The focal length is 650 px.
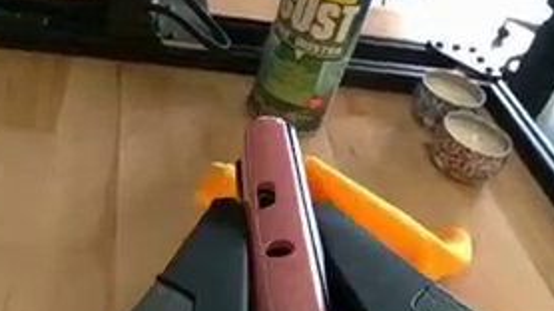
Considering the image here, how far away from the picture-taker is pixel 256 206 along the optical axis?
97 mm

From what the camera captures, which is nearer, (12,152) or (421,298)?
(421,298)

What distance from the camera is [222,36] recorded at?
590 millimetres

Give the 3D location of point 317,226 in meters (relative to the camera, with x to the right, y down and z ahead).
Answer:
(0.006, 0.010, 0.096)

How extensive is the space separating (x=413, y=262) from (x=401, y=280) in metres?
0.363

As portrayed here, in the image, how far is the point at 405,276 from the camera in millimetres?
80

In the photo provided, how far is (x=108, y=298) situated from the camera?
0.373 meters

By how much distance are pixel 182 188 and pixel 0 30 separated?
0.221 meters

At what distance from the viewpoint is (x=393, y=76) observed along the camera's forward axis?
63.5cm

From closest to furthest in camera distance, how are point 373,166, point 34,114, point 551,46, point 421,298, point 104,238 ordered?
point 421,298
point 104,238
point 34,114
point 373,166
point 551,46

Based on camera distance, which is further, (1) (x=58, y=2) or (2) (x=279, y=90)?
(1) (x=58, y=2)

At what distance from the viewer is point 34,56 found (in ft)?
1.756

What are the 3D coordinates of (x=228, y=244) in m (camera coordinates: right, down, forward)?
(-0.007, 0.012, 0.087)

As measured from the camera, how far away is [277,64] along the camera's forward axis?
0.498 meters

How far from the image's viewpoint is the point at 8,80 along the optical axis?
1.641 feet

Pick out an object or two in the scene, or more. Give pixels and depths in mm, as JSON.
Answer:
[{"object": "green-labelled white duster spray can", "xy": [321, 16], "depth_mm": 462}]

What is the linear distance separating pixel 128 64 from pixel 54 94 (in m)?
0.081
